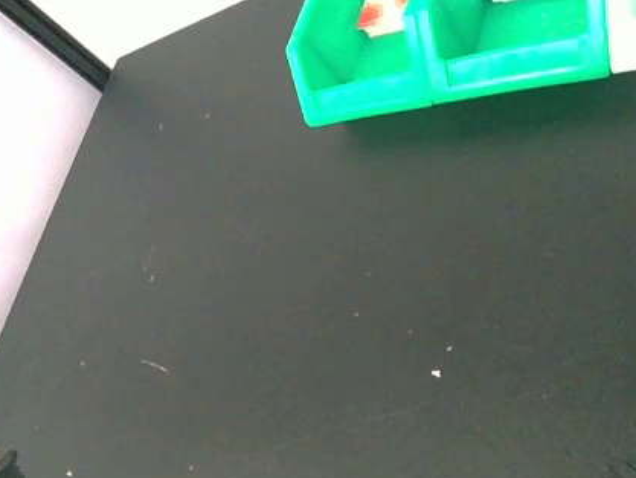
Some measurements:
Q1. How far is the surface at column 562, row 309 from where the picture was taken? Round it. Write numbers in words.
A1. thirty-five centimetres

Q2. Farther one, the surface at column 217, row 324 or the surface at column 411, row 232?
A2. the surface at column 217, row 324

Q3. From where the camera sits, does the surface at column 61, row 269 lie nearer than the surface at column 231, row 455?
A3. no

